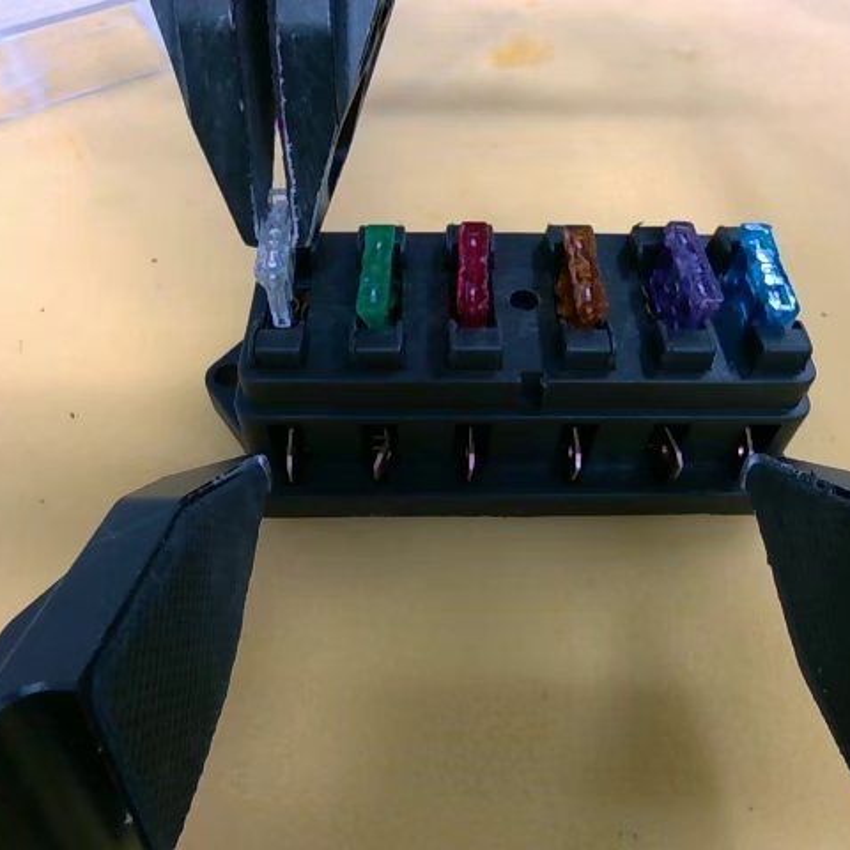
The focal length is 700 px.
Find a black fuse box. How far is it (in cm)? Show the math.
Pixel: (530, 415)
Endpoints: (207, 373), (813, 369)
Apparent size = √((813 - 207)² + (373 - 369)²) = 606 px
Actual size ≈ 10.5 cm
Distance = focal length × actual size / apparent size = 700 × 10.5 / 606 = 12.1 cm
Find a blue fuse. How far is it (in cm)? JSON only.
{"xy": [757, 287], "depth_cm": 11.2}
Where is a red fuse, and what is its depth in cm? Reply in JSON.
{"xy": [473, 234], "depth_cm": 11.7}
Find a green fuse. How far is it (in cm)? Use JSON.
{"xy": [376, 287], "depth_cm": 11.2}
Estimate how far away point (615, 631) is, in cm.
11.0
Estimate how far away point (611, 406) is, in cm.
11.3
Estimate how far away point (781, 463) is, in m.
0.092
